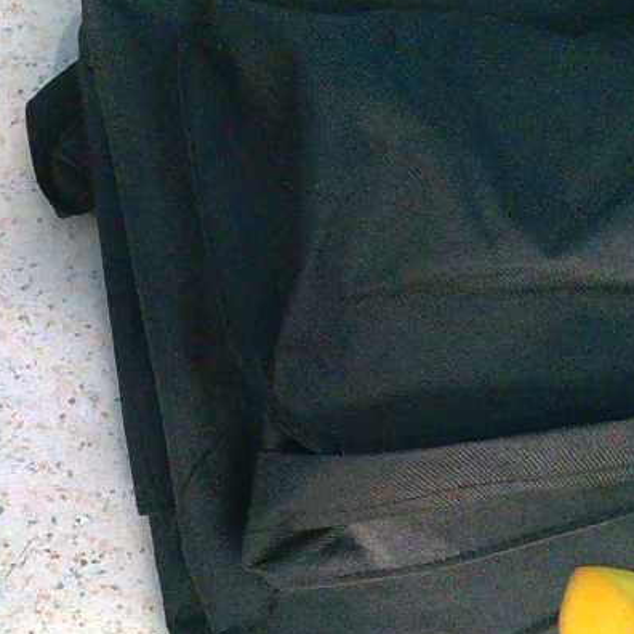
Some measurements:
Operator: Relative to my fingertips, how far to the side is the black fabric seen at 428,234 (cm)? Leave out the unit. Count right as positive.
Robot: 5.4
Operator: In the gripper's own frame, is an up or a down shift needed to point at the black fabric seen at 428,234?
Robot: up
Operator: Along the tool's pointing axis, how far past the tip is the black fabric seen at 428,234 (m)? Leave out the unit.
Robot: 0.125
